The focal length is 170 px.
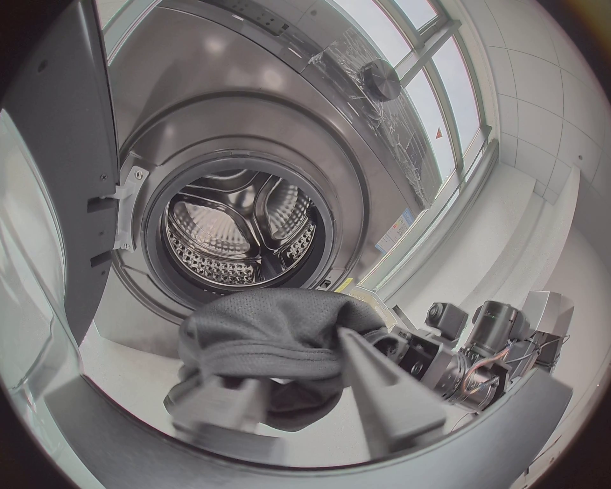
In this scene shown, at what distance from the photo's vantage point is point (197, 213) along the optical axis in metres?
0.45

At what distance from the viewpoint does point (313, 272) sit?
334 mm

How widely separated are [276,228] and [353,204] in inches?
14.14

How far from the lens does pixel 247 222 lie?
1.716 feet

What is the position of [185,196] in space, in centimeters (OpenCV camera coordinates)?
(-35.5, -14.4, 41.6)

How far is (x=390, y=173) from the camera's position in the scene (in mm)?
248

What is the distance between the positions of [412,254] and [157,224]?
222.6cm

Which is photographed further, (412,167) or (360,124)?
(412,167)

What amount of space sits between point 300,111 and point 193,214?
45.2 centimetres

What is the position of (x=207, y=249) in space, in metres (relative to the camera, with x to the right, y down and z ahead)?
(-0.326, 0.016, 0.505)

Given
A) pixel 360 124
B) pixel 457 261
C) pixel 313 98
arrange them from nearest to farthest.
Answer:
pixel 313 98, pixel 360 124, pixel 457 261

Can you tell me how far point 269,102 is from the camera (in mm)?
147

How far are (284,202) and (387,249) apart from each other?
346 millimetres

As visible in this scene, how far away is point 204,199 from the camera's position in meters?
0.44

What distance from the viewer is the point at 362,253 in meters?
0.35

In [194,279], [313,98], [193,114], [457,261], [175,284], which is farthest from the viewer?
[457,261]

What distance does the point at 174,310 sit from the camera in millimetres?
268

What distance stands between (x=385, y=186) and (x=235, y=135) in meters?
0.24

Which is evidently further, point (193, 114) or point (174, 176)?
point (174, 176)

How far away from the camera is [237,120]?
0.15m

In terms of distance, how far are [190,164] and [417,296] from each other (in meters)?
2.39

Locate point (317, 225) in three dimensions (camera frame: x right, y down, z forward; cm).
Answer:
(2.3, -3.6, 31.0)

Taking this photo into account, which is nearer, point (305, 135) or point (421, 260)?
point (305, 135)
